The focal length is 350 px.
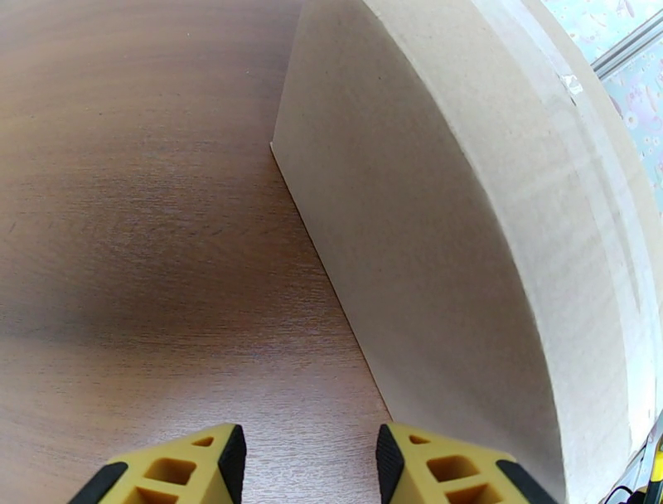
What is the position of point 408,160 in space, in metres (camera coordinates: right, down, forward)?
(0.029, -0.030, 0.101)

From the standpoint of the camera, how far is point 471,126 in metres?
0.08

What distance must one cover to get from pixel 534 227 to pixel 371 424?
18.7 centimetres

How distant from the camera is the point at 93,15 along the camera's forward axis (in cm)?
22.4

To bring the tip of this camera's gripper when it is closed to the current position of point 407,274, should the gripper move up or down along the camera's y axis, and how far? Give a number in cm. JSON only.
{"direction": "up", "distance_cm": 4.3}

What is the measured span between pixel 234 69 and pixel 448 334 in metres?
0.25

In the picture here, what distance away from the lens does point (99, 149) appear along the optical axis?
0.21 meters

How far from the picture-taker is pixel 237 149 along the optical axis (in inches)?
9.10

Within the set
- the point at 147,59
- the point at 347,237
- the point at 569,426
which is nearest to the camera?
the point at 569,426

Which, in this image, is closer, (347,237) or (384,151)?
(384,151)

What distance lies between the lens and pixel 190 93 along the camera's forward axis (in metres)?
0.23

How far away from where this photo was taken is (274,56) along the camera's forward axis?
25.5 cm

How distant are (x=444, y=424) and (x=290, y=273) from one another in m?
0.13

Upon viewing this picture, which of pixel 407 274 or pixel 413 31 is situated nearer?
pixel 413 31

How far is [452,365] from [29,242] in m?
0.27

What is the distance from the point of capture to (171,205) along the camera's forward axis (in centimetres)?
21.4

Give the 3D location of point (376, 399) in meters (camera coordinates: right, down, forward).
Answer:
(0.042, 0.095, 0.222)

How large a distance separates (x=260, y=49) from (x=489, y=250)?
0.26 m

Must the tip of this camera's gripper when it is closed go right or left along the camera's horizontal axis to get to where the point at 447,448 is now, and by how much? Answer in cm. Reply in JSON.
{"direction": "right", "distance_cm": 2.9}

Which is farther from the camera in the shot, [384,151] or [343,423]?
[343,423]

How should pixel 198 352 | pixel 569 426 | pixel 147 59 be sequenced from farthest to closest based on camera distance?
pixel 147 59
pixel 198 352
pixel 569 426

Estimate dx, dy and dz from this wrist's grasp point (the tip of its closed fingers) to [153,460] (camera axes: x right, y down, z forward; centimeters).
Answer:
(-3.9, -0.3, -2.7)

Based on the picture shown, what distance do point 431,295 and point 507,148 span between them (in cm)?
6.1

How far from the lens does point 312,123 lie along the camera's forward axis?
155 mm

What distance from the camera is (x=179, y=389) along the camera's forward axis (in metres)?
0.19

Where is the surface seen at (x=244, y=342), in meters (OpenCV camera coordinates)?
(-0.043, 0.051, 0.210)

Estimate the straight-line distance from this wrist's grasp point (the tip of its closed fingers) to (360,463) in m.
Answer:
0.15
